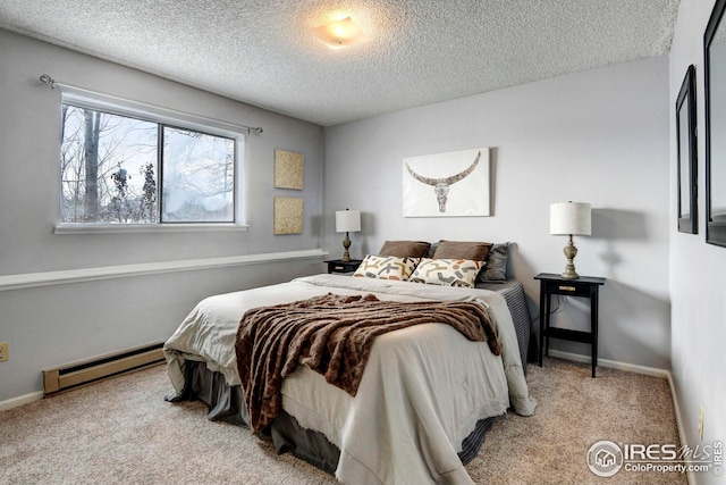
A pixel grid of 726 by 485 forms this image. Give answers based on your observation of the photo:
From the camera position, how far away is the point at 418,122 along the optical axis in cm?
414

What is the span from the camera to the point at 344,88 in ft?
11.8

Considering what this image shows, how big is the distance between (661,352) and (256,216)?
377cm

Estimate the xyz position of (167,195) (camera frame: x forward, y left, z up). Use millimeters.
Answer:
(3486, 1760, 418)

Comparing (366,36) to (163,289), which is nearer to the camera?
(366,36)

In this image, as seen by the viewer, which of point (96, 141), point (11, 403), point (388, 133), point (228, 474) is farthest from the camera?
point (388, 133)

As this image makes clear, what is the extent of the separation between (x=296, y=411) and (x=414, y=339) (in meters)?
0.65

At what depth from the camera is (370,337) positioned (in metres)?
1.66

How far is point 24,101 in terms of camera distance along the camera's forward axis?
2584mm

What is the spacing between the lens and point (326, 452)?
5.78ft

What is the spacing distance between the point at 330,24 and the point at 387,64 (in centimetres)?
75

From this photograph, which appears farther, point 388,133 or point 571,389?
point 388,133

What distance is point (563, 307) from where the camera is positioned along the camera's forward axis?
10.8 ft

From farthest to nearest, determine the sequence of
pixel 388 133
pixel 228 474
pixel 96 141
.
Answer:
1. pixel 388 133
2. pixel 96 141
3. pixel 228 474

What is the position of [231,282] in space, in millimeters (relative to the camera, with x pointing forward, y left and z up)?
(3861, 1305, -395)

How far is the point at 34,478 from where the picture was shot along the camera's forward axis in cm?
175

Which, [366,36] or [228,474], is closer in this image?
[228,474]

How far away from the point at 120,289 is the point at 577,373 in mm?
3606

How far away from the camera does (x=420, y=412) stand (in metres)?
1.52

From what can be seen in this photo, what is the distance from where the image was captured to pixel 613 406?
241cm

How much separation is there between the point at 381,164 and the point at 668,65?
262 cm

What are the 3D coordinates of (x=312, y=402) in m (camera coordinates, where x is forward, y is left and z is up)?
(1.74, 0.23, -0.72)

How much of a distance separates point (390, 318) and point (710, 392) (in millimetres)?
1207
